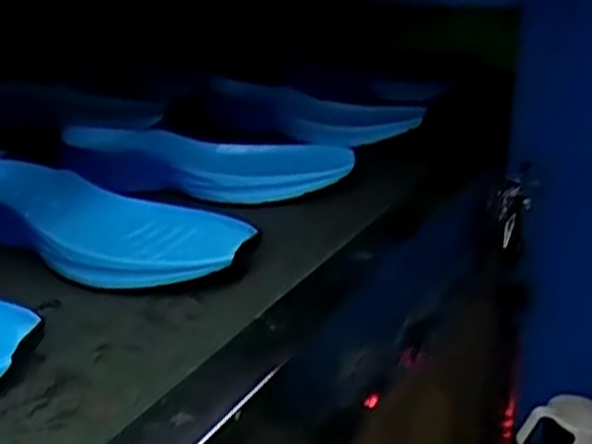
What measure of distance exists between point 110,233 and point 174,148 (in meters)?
0.141

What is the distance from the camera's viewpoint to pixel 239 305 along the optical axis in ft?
1.662

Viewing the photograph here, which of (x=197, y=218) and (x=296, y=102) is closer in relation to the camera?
(x=197, y=218)

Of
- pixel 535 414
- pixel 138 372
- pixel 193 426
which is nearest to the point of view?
pixel 193 426

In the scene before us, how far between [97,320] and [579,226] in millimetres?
505

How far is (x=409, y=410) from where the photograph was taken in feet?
2.034

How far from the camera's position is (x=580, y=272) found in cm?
84.0

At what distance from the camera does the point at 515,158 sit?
31.57 inches

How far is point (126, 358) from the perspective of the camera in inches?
17.60

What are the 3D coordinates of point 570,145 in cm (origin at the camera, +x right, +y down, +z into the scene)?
(22.9, -6.4, 68.1)

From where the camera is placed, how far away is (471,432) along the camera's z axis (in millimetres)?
790

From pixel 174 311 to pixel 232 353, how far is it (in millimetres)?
80

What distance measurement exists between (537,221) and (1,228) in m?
0.512

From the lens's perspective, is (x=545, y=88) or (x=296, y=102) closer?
(x=545, y=88)

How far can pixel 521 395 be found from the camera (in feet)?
2.877

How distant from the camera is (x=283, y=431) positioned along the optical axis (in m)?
1.058

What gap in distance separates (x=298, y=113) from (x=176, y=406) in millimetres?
476

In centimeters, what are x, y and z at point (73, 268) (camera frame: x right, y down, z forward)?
(-14.8, 3.1, 52.5)

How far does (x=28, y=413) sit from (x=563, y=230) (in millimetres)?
572

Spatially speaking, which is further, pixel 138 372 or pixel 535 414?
pixel 535 414

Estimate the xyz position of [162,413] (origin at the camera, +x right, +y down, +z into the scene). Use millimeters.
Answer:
(-65, 94, 388)

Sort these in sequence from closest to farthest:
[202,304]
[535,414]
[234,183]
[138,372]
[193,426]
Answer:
[193,426] < [138,372] < [202,304] < [234,183] < [535,414]

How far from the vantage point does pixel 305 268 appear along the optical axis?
552mm
